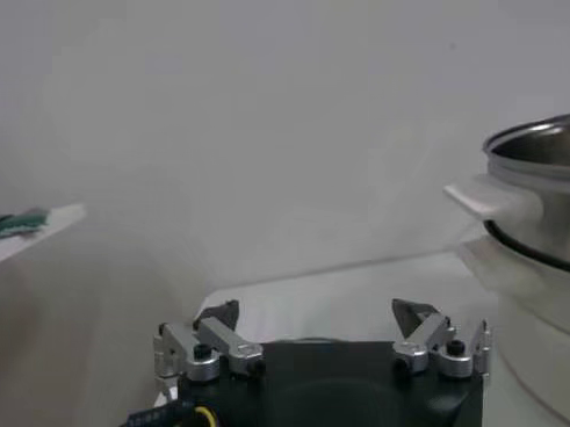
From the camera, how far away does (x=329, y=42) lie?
558 millimetres

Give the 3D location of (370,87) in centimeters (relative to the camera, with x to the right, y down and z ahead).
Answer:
(13.0, -19.0, 57.3)

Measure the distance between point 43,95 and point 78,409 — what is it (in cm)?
59.4

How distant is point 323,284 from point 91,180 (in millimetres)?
417

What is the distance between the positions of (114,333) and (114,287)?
9.6 cm

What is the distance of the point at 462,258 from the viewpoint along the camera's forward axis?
1.115ft

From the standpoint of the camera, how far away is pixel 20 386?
2.467ft

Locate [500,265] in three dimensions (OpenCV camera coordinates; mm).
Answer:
(175, 42, 301)

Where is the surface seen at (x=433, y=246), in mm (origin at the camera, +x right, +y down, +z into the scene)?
(255, 57, 645)

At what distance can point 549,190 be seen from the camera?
0.25 meters

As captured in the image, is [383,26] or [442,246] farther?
[442,246]

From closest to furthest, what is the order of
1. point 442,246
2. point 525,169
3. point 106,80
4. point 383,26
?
point 525,169, point 383,26, point 106,80, point 442,246

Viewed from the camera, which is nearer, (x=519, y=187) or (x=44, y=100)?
(x=519, y=187)

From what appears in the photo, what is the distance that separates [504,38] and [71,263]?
2.582 feet

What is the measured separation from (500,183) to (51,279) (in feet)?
2.36

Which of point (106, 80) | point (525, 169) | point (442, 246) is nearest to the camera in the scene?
point (525, 169)

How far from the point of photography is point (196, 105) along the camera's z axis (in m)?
0.59

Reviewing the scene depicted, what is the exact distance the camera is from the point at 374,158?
60.5cm

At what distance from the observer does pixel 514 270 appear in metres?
0.29

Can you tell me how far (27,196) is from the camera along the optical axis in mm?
646

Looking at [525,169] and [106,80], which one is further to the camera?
[106,80]

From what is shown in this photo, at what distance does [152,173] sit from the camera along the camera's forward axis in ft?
2.06

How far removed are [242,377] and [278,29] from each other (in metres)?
0.52
